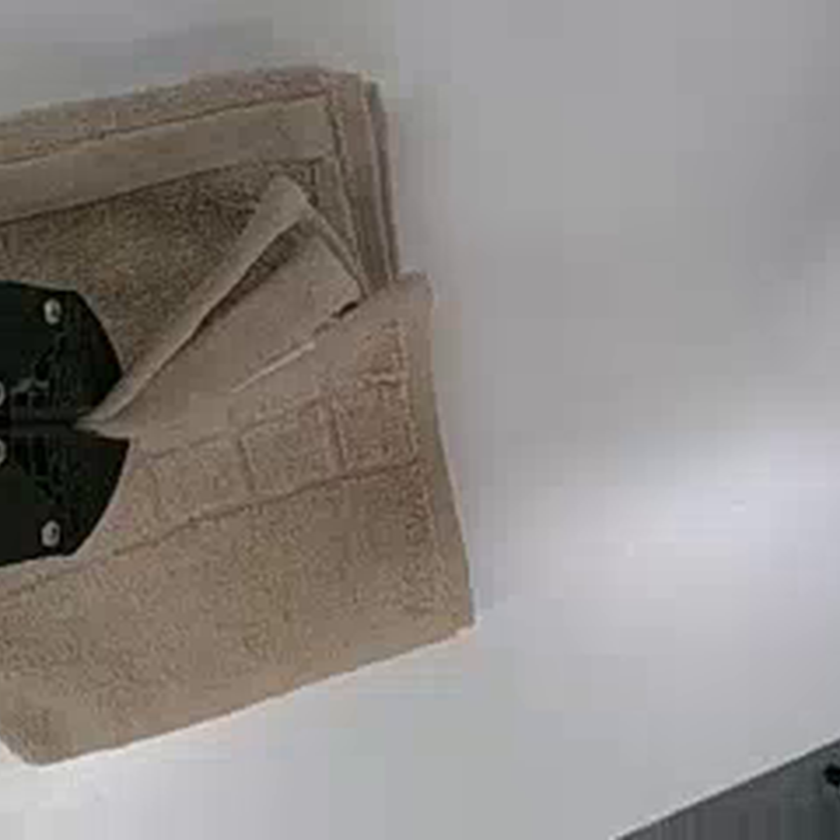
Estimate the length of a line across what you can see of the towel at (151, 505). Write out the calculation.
Actual size ~ 22.3 cm
Edges: (79, 106), (191, 722)
Size in the image = sqrt((191 - 79)**2 + (722 - 106)**2) = 626 px
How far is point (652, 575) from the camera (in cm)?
35.5
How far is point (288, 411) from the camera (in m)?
0.268
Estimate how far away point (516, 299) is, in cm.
29.7
